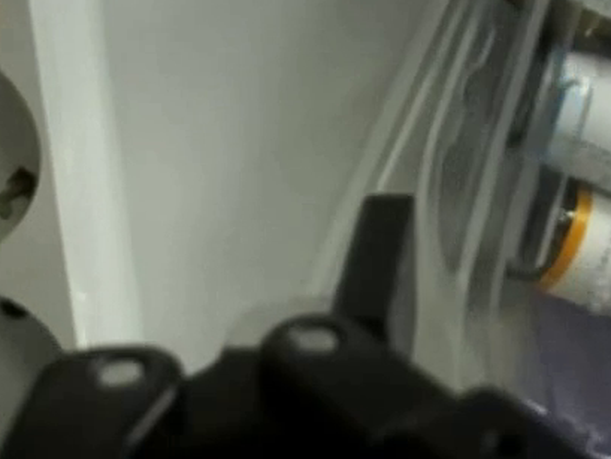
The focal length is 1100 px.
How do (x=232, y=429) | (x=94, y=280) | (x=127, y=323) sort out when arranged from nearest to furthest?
1. (x=232, y=429)
2. (x=94, y=280)
3. (x=127, y=323)

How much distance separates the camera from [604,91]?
0.19 metres

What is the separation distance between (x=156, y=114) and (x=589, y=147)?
0.280 feet

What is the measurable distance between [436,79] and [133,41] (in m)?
0.06

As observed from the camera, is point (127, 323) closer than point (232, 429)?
No

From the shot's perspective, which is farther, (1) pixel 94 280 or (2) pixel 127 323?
(2) pixel 127 323

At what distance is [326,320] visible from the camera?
0.12 meters

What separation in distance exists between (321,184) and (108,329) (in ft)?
0.16

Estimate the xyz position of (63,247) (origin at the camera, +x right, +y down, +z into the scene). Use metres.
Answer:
(-0.039, 0.002, 0.194)

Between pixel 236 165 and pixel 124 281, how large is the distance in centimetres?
3.1

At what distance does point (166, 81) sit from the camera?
22.1cm

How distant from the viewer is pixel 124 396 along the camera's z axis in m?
0.11

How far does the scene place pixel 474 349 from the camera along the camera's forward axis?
0.776ft

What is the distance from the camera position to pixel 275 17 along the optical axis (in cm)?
21.6

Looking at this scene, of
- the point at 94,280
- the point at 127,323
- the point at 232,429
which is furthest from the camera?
the point at 127,323

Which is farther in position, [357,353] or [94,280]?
[94,280]

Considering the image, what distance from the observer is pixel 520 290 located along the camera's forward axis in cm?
23.0

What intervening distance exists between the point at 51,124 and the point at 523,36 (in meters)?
0.08

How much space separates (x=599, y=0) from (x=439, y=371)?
90 millimetres

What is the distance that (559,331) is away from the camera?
0.766 feet

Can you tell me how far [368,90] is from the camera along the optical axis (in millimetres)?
220

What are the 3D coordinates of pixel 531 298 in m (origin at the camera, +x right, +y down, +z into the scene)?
(0.048, 0.015, 0.231)

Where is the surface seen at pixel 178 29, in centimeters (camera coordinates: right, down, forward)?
(-2.4, -3.9, 21.8)
